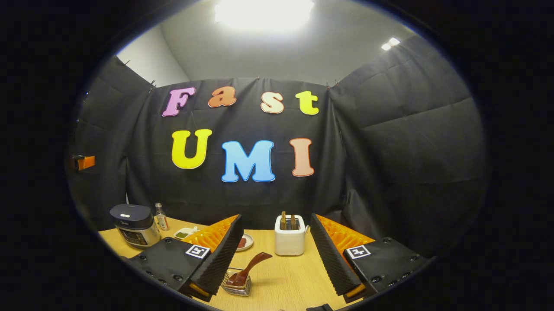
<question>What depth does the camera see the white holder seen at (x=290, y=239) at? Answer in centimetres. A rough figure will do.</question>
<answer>The depth is 44 centimetres.</answer>
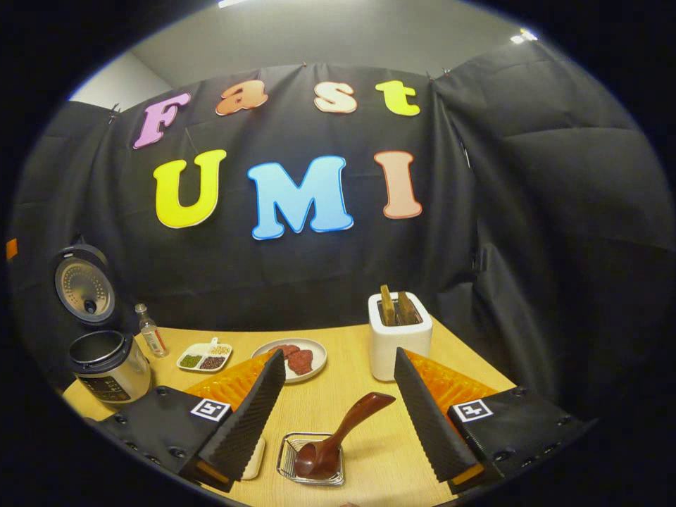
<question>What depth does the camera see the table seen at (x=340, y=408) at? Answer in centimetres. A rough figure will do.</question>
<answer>The depth is 34 centimetres.</answer>
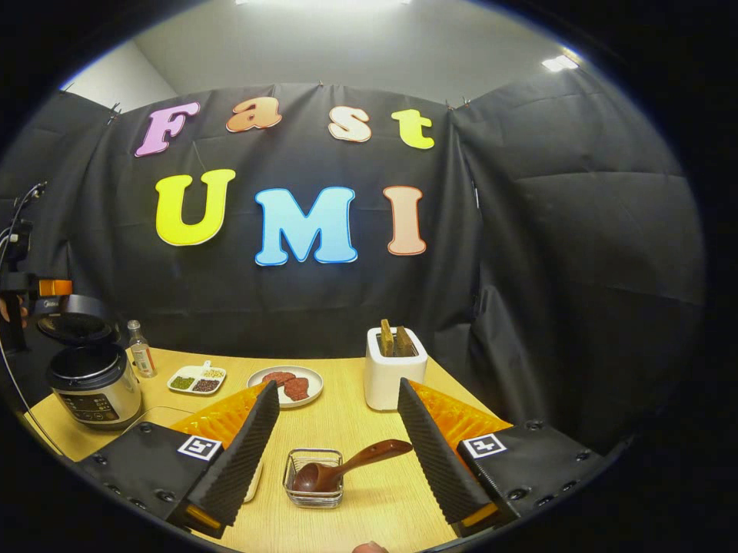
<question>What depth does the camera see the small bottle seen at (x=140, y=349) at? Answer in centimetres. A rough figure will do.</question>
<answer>The depth is 43 centimetres.</answer>
